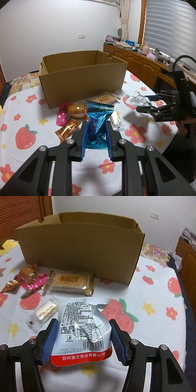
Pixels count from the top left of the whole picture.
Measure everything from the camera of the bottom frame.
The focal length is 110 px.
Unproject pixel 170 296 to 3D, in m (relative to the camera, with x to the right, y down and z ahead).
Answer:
(0.187, 0.006, 0.225)

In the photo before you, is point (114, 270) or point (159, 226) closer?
point (114, 270)

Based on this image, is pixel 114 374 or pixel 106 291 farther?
pixel 106 291

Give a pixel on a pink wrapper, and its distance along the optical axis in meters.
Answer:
(34,283), 0.197 meters

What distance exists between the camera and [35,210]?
70.3cm

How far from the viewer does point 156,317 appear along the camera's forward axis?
0.19 meters

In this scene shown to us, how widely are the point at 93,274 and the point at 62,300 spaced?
0.09 meters

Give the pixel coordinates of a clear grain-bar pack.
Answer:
(70, 283)

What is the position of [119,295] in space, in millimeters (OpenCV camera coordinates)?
(44, 4, 214)

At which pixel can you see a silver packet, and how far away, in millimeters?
(84, 331), 97 millimeters

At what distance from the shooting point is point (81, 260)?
0.22m

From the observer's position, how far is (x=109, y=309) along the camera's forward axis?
0.19 metres

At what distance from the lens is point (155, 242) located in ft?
5.43

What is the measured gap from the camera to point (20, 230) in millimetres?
176

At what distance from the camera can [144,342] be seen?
152 mm

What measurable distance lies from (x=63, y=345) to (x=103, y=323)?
4.6 cm

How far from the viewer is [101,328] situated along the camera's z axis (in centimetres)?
10.2

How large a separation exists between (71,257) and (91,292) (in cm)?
9.1

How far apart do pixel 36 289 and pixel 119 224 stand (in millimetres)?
350

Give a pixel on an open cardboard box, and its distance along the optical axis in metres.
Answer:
[86,248], 0.192 metres

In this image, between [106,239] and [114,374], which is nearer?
[114,374]

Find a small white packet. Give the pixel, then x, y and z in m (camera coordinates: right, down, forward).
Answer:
(46, 312), at (-0.083, 0.031, 0.157)
